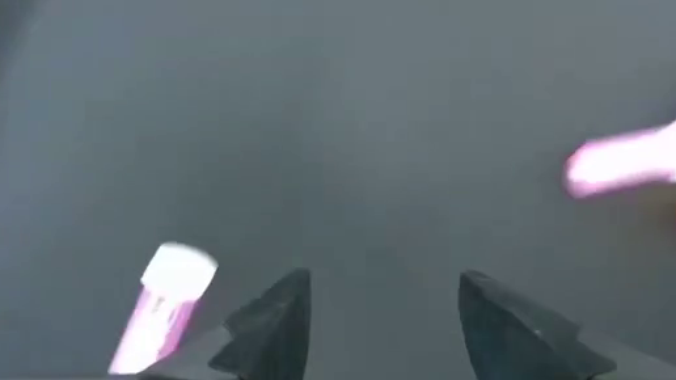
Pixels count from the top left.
<question>If a scanner swept across the photo starting from its left edge, which would it reach first, the pink bottle at (657, 155) or the pink-filled bottle at (180, 270)? Format: JSON</question>
<answer>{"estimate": "the pink-filled bottle"}</answer>
<question>If the pink-filled bottle at (180, 270) were nudged slightly to the left in the image, would the gap between it and the pink bottle at (657, 155) in the photo shrink? Format: JSON</question>
<answer>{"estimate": "no"}</answer>
